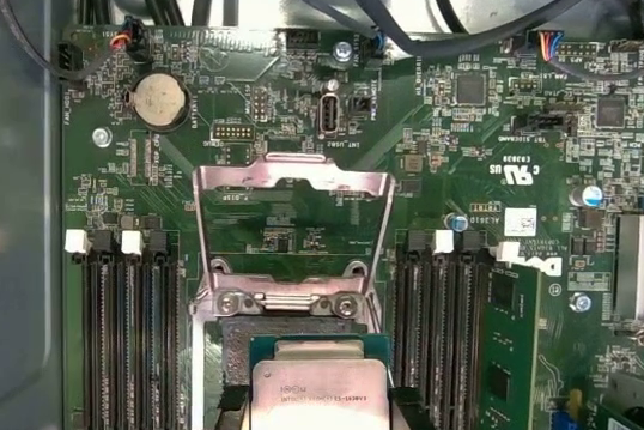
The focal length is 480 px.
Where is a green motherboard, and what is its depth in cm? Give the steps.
Pixel: (494, 143)
Edge pixels: (92, 245), (618, 239)
Size in pixels = √((618 − 92)² + (245 − 239)²) = 526 px
True size ≈ 20.8 cm
Depth = focal length × true size / size in pixels = 480 × 20.8 / 526 = 19.0 cm
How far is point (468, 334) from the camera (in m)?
0.189
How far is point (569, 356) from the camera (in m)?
0.195
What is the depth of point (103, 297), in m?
0.187
